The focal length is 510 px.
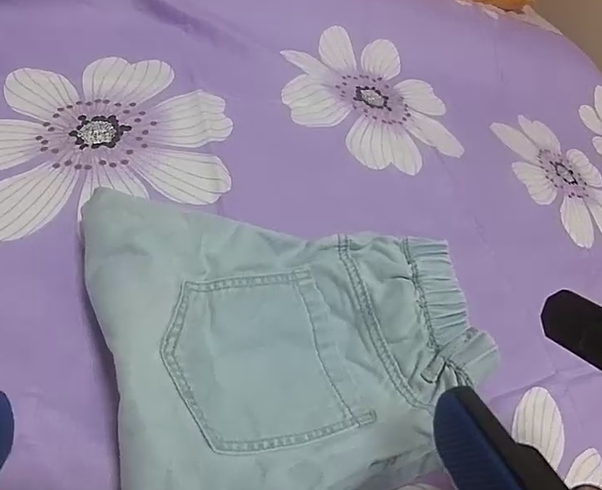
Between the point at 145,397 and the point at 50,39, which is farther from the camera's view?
the point at 50,39

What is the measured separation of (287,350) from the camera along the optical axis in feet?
0.941

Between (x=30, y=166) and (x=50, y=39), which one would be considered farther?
(x=50, y=39)

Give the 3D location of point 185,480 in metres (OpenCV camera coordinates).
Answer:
(-0.055, 0.118, 0.227)

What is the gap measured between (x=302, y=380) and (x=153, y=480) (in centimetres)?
10.3

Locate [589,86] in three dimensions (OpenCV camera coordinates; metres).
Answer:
(0.577, -0.304, 0.840)

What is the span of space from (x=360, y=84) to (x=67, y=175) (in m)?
0.376

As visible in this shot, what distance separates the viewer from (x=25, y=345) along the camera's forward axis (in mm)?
256

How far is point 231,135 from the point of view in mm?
447

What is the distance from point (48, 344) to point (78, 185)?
0.137 meters

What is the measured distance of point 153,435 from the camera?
23.2 centimetres

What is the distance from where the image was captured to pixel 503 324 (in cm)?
40.3

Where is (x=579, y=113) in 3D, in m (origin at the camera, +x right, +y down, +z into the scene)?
(0.516, -0.234, 0.799)

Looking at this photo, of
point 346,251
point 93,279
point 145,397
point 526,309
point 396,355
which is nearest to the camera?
point 145,397

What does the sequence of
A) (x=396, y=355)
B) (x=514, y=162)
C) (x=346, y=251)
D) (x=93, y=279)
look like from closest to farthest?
1. (x=93, y=279)
2. (x=396, y=355)
3. (x=346, y=251)
4. (x=514, y=162)

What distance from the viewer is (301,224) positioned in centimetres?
39.9

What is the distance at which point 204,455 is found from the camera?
0.775 feet

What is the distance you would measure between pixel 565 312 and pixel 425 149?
40.6 centimetres

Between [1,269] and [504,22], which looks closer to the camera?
[1,269]

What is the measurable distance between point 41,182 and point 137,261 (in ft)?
0.447

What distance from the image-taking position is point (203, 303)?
0.279m

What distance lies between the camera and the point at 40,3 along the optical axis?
477 mm

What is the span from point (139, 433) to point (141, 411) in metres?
0.012
